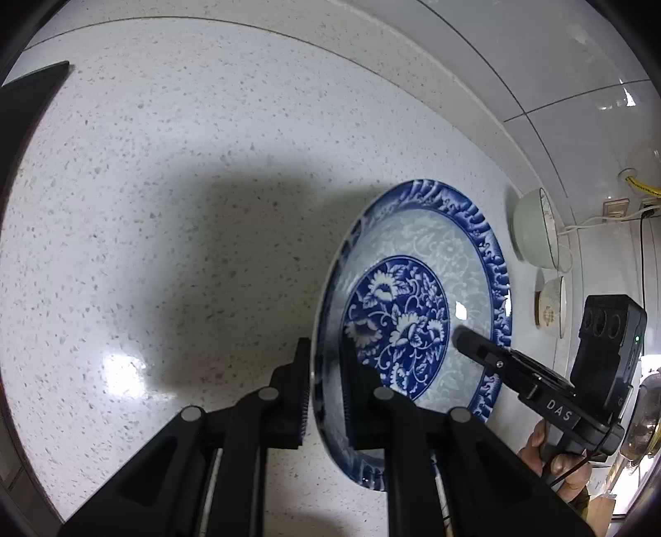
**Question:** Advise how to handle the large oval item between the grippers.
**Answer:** Grip it gently but securely by its edge and set it down softly, since it looks breakable.

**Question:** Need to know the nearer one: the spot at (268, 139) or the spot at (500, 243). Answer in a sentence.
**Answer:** Comparing the spot at (268, 139) with the spot at (500, 243), the nearer to the camera is the spot at (268, 139).

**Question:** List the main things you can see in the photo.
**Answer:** Patterned plate, bowl, cup, speckled countertop, black grippers, hand

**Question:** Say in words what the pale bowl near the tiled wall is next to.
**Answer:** The pale bowl is next to a small cup on the countertop.

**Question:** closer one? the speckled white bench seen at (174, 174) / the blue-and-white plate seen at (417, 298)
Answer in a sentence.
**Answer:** Between the blue-and-white plate seen at (417, 298) and the speckled white bench seen at (174, 174), the nearer to the camera turns out to be the speckled white bench.

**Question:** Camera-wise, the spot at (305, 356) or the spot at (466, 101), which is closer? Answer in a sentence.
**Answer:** Of the spot at (305, 356) and the spot at (466, 101), the camera is closer to the spot at (305, 356).

